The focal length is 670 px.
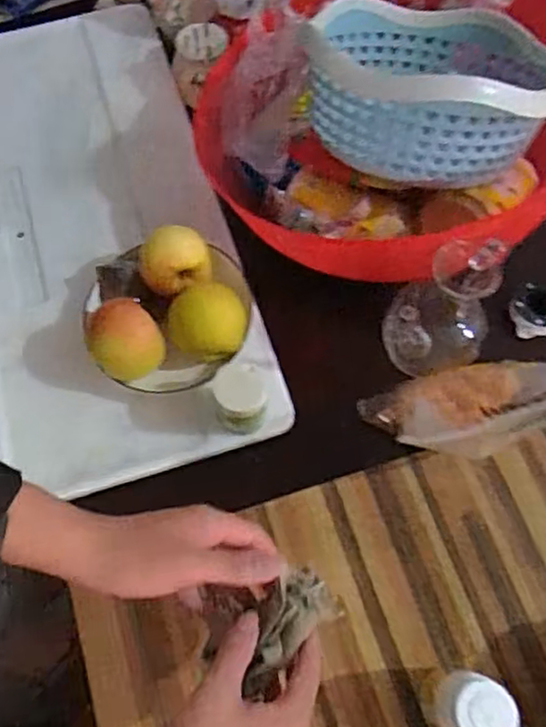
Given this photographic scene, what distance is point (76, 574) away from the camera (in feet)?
1.399

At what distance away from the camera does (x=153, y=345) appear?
61.5cm

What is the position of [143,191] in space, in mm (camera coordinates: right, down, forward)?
(-155, -206, 783)

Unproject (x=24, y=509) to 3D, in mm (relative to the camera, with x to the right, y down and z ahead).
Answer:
(-153, 90, 408)

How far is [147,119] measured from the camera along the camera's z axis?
0.820 meters

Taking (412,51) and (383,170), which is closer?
(383,170)

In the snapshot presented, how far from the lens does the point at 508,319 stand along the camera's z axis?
0.779 m

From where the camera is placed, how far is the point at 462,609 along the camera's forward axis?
2.071ft

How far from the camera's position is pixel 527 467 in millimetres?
671

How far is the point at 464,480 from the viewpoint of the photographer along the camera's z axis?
667 millimetres

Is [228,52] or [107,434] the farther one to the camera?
[228,52]

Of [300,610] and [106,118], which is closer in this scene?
[300,610]

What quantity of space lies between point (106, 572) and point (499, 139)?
1.569 ft

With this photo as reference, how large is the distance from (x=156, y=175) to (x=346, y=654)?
55.4cm

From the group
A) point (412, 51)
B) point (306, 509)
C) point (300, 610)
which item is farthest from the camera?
point (412, 51)

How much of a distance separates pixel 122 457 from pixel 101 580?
0.241m

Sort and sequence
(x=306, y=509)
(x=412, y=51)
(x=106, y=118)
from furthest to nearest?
(x=106, y=118)
(x=412, y=51)
(x=306, y=509)

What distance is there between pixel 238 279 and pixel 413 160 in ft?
0.678

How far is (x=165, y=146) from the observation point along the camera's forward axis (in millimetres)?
802

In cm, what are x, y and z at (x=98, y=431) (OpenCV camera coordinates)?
(-17.6, 6.9, 67.0)

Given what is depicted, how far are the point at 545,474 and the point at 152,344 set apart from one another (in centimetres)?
39.9

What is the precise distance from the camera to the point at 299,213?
712 mm

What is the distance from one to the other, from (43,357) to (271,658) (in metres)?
0.393
